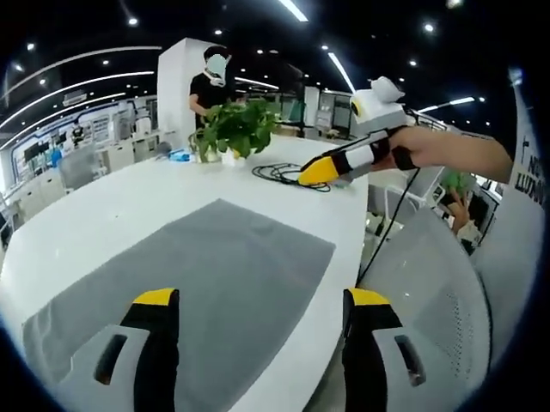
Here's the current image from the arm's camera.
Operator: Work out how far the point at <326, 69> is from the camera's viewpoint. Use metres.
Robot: Somewhere near 3.780 m.
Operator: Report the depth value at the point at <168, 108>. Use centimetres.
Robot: Around 272.2 cm.
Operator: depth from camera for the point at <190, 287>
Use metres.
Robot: 0.252 m, roughly.
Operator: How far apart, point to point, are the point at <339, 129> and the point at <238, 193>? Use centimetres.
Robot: Estimated: 597.8 cm.
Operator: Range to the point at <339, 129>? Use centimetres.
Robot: Its depth is about 534.3 cm.
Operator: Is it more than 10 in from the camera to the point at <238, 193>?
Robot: Yes
